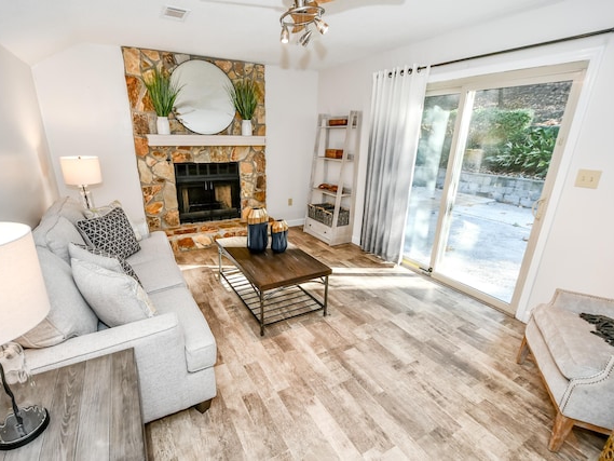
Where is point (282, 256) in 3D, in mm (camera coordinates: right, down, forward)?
(-224, 226, 2650)

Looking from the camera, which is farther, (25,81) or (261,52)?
(261,52)

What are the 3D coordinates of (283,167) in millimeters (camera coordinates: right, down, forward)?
(-378, -967, 4685)

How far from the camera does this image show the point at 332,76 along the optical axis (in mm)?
4293

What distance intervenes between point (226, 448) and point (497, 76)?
10.6 feet

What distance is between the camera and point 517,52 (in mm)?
2386

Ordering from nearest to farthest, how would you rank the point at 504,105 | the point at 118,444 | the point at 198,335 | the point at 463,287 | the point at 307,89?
the point at 118,444, the point at 198,335, the point at 504,105, the point at 463,287, the point at 307,89

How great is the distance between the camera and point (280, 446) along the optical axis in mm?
1516

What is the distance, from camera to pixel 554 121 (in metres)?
2.35

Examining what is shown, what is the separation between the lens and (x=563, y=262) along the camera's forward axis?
7.70ft

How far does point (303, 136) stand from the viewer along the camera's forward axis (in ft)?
15.5

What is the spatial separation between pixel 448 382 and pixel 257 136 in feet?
11.7

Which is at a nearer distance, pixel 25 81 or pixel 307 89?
pixel 25 81

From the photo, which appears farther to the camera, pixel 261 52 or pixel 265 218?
pixel 261 52

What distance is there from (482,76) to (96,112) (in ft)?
12.7

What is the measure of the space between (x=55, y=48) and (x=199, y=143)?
5.11 feet

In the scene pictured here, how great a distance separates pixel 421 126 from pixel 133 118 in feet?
10.6

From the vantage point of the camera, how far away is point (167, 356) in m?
1.42

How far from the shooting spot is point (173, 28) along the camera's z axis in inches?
106

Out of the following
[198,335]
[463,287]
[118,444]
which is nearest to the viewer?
[118,444]

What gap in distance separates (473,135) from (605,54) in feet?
3.20

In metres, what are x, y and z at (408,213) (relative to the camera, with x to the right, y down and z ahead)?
(1.16, -0.20, 3.56)

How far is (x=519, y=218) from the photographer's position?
8.78 feet
